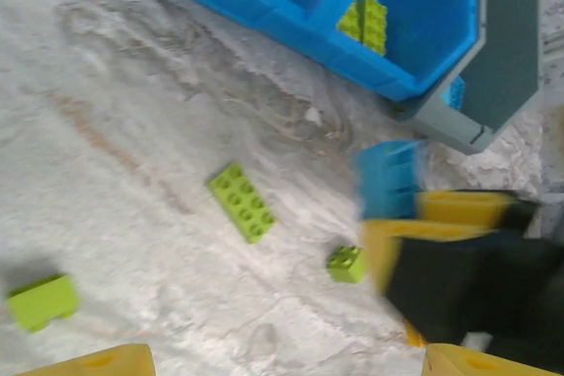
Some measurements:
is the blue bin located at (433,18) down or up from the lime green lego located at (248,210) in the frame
up
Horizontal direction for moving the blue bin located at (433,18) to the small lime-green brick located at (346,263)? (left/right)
left
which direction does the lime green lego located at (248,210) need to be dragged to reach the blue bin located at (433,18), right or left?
right
